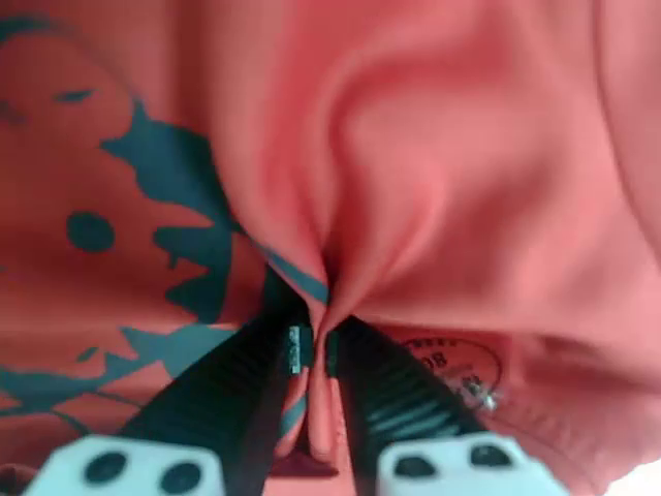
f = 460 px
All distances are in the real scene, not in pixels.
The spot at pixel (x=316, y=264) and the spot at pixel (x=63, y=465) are 2.8 inches apart.
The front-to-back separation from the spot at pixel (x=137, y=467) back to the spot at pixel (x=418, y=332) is 2.7 inches.
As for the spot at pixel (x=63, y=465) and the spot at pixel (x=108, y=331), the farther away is the spot at pixel (x=108, y=331).
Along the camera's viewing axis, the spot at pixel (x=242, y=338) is 4.5 inches out.
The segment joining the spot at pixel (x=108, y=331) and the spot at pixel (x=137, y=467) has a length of 2.7 inches.
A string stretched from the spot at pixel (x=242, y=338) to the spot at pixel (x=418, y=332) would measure 2.2 inches.
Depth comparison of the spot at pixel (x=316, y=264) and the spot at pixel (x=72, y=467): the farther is the spot at pixel (x=316, y=264).
